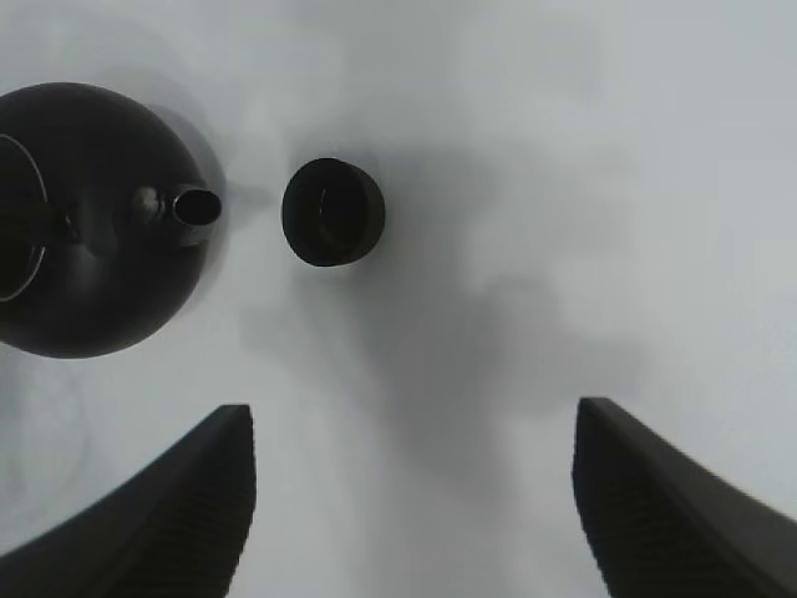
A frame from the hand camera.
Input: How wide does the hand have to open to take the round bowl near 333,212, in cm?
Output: 4.8
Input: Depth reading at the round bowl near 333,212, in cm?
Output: 30.1
